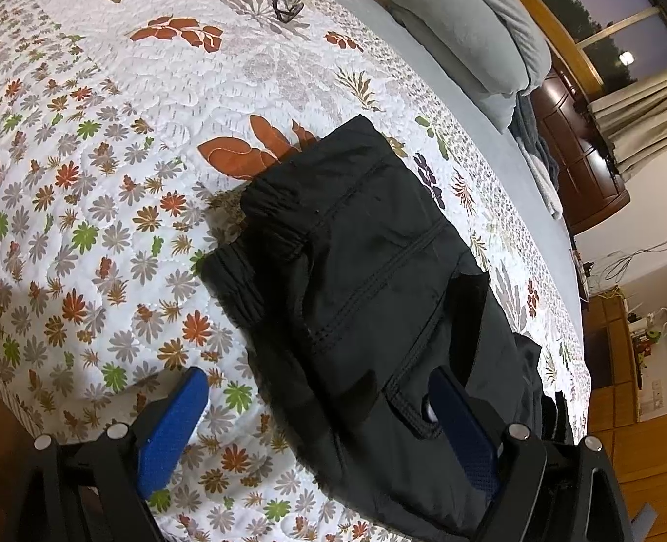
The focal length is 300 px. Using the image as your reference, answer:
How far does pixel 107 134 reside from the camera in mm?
111

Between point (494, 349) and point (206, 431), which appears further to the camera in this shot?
point (494, 349)

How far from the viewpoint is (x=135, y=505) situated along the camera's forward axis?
0.036m

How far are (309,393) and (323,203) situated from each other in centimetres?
8.3

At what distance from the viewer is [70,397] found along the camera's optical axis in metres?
0.078

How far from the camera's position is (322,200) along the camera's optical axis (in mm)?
131

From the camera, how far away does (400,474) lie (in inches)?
5.05

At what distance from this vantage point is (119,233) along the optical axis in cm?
10.7

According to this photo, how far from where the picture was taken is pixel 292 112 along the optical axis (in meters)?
0.216

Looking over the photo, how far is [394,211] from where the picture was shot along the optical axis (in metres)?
0.174

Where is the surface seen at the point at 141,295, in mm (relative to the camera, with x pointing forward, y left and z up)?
(108, 81, -9)

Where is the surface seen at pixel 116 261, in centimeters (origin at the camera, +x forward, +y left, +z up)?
(10.4, 9.3, 0.6)

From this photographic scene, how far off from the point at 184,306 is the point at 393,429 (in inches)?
4.57

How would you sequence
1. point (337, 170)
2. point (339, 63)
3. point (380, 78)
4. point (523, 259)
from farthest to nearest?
1. point (523, 259)
2. point (380, 78)
3. point (339, 63)
4. point (337, 170)

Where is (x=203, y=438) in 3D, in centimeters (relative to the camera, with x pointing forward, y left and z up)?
(10.5, 5.6, -7.2)

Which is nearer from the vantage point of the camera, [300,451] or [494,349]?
[300,451]

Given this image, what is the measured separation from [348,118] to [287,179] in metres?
0.190

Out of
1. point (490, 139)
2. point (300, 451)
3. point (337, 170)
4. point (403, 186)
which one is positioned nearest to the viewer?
point (300, 451)

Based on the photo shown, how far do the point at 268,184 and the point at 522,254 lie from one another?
0.645m

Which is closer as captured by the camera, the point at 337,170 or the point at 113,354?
the point at 113,354

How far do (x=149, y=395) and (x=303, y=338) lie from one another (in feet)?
0.232

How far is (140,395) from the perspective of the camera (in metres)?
0.097

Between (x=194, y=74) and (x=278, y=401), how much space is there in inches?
8.41
